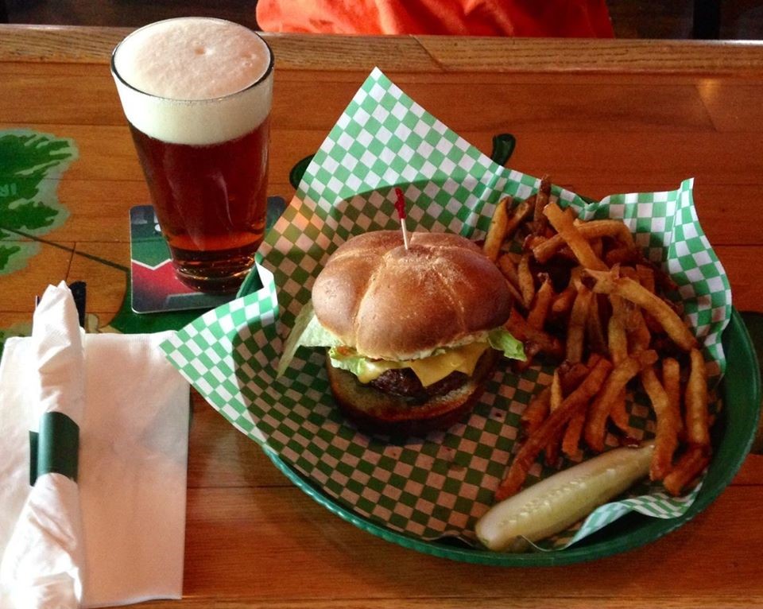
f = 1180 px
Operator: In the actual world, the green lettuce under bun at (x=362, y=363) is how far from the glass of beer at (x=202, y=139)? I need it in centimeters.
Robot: 13.9 cm
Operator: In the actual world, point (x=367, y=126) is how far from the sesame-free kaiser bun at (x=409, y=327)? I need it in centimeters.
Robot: 16.4 cm
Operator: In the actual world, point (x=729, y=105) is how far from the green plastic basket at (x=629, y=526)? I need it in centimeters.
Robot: 37.2 cm
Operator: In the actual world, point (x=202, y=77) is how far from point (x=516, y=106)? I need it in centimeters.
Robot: 27.9 cm
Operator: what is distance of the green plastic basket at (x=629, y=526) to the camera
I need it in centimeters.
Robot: 55.9 cm
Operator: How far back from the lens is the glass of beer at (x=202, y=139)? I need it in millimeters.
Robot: 598 mm
